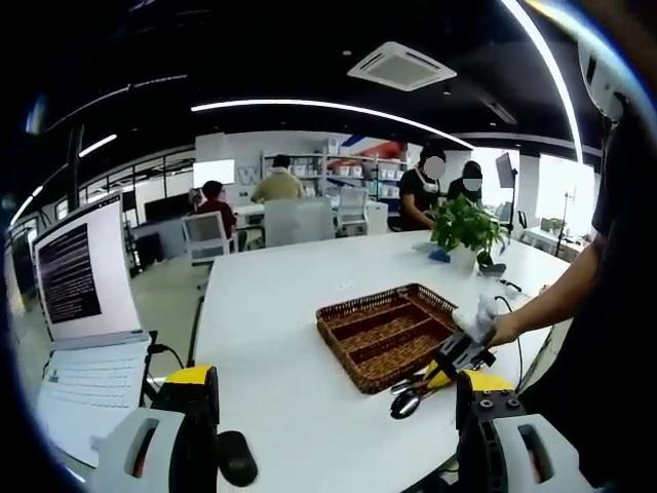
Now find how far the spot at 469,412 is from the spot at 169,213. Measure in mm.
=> Roughly 4920 millimeters.
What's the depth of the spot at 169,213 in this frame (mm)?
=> Roughly 3307 millimeters.
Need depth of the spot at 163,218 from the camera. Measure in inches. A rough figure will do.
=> Roughly 126 inches.
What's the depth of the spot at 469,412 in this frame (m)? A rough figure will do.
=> Roughly 0.06 meters.
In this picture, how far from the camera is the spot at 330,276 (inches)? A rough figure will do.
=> Roughly 33 inches.
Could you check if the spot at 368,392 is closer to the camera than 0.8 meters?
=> Yes.
